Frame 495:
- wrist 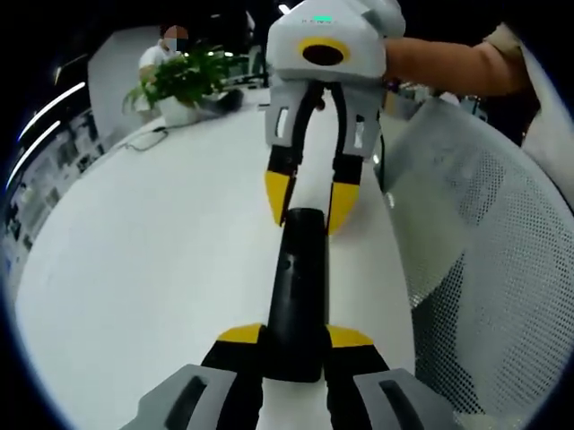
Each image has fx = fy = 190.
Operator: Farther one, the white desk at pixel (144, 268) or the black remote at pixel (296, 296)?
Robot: The white desk.
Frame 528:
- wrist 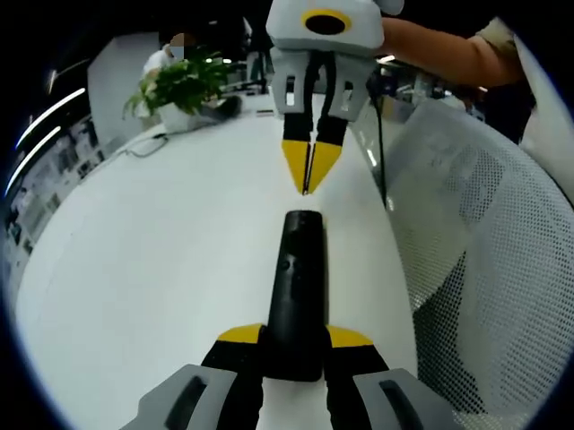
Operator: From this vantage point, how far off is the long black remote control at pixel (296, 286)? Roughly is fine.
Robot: About 13 centimeters.
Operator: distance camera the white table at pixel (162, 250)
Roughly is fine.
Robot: About 18 centimeters.
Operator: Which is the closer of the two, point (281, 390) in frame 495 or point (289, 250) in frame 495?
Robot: Point (281, 390) in frame 495.
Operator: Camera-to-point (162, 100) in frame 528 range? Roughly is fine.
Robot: About 38 centimeters.
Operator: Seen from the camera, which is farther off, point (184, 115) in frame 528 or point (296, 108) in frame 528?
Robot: Point (184, 115) in frame 528.
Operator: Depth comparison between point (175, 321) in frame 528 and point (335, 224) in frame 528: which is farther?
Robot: Point (335, 224) in frame 528.
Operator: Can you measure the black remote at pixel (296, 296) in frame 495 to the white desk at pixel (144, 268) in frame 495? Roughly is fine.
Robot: About 17 centimeters.
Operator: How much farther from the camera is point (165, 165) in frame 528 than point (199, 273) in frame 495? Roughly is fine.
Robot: 18 centimeters.
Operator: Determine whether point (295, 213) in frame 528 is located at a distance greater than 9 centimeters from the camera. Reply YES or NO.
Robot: YES.
